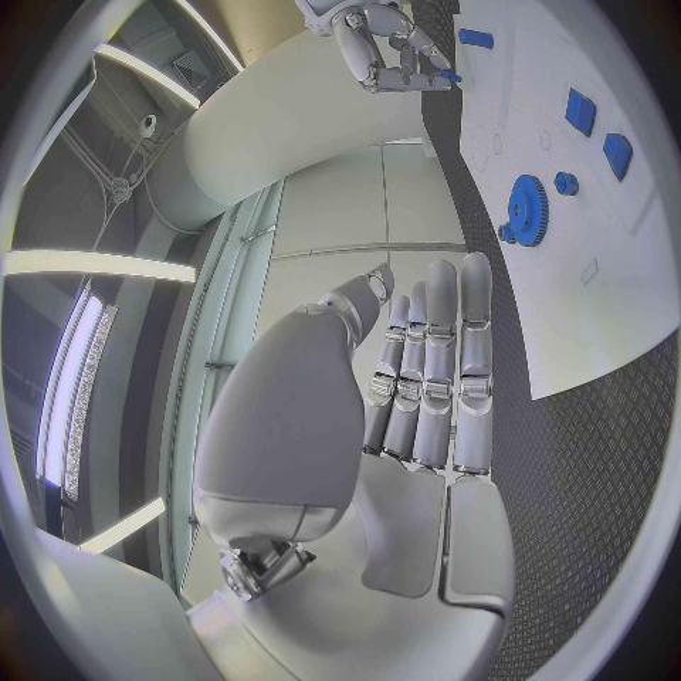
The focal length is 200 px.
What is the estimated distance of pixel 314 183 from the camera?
160.9 centimetres

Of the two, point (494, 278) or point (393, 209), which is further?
point (393, 209)

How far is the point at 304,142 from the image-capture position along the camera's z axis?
43.07 inches

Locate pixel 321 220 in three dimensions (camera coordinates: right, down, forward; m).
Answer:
(-0.194, -0.850, 1.549)

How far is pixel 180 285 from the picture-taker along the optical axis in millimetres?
1506

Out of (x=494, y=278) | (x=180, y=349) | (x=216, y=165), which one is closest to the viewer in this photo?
(x=494, y=278)

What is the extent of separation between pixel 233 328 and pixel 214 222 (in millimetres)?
938

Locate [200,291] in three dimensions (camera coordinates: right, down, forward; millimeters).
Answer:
(-1450, -418, 1629)

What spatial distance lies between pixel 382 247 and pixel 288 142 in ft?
3.091

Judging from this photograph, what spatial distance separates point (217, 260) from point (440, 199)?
2.300 meters

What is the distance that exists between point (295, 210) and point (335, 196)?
1.280 feet

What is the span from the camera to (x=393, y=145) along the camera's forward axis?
5.113ft

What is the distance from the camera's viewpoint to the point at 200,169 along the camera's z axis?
3.427ft

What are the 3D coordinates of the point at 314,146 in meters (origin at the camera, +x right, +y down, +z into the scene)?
(-0.215, -1.149, 1.133)

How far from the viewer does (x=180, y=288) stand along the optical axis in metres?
1.500

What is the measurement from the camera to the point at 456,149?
298 millimetres

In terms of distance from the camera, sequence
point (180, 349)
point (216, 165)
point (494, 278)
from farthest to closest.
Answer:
1. point (180, 349)
2. point (216, 165)
3. point (494, 278)

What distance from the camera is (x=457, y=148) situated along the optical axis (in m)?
0.288

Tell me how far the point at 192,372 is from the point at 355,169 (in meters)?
2.390

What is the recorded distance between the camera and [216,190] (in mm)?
1260

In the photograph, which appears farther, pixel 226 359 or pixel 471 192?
pixel 226 359

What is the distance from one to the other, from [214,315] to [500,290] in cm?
242.1
